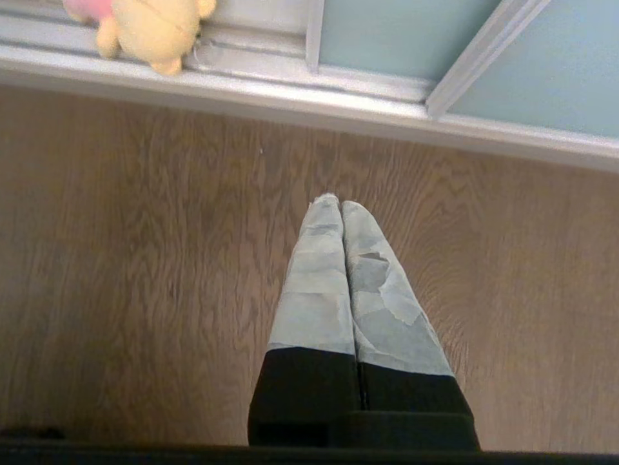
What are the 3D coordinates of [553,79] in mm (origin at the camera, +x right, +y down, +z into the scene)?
(236, -147, 404)

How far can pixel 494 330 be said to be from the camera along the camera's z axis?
571 millimetres

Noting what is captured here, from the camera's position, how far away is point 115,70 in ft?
1.706

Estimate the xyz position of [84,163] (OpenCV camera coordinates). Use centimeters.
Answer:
(-31.2, -9.6, 56.6)

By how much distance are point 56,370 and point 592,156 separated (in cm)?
77.0

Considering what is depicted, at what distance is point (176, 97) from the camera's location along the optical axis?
0.560 m

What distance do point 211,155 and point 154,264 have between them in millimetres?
169

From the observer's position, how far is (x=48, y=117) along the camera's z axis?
0.569 m

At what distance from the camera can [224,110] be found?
57.3 cm

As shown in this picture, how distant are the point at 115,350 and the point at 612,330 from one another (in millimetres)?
683

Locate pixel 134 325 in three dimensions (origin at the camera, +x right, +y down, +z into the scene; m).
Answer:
(-0.236, 0.125, 0.551)

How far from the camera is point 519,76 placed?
406 mm

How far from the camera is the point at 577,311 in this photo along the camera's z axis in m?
0.580

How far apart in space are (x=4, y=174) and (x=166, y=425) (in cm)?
40.9

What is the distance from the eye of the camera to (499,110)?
48.2 centimetres

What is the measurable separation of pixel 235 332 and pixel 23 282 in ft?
0.970

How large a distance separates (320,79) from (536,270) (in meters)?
0.392

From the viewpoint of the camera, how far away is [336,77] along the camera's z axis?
0.521 meters

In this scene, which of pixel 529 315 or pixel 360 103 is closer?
pixel 360 103
